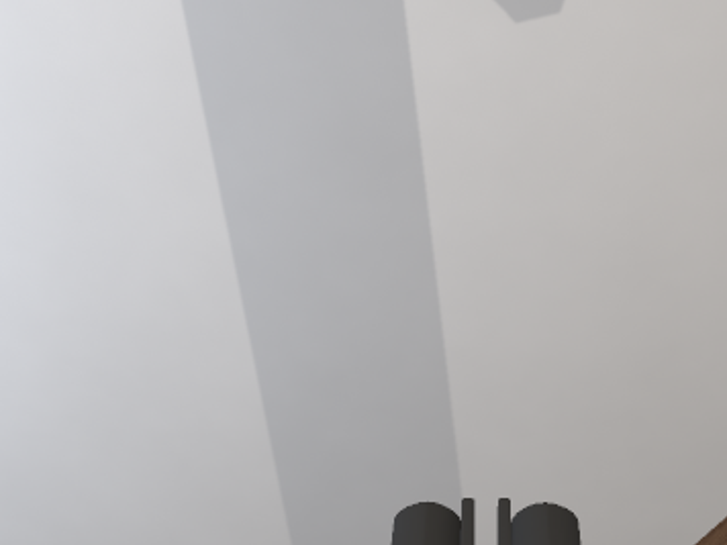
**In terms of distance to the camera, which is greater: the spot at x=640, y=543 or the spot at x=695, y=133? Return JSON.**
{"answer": "spot at x=640, y=543"}

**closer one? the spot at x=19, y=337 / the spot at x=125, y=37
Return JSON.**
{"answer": "spot at x=125, y=37"}

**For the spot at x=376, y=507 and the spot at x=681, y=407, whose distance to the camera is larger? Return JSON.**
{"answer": "spot at x=376, y=507"}

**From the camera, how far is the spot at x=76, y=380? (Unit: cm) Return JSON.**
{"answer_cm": 42.0}

